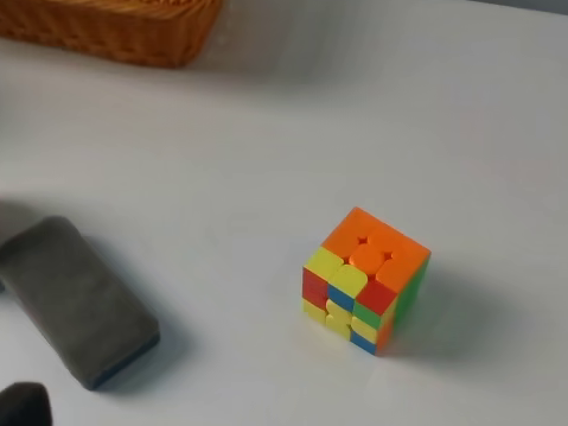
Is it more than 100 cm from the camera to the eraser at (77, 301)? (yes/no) No
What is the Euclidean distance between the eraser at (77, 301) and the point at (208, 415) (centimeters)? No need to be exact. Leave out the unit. 10
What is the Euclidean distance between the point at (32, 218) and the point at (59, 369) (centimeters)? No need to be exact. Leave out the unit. 12
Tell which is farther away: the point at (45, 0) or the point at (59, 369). point at (45, 0)
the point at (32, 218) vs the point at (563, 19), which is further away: point at (563, 19)
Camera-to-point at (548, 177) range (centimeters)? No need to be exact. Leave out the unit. 52
